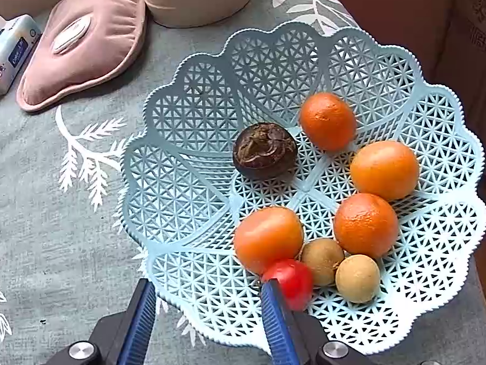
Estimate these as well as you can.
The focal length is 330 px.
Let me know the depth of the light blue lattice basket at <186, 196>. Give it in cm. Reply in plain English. In this image, the depth of the light blue lattice basket at <186, 196> is roughly 21.8 centimetres.
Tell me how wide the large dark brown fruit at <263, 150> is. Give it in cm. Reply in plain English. The real-world width of the large dark brown fruit at <263, 150> is close to 4.2 centimetres.
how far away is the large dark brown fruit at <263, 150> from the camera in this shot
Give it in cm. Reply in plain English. From the viewpoint of this photo, the large dark brown fruit at <263, 150> is 20.6 centimetres away.
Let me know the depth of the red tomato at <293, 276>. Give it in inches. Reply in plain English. From where the picture was taken, the red tomato at <293, 276> is about 6.4 inches away.
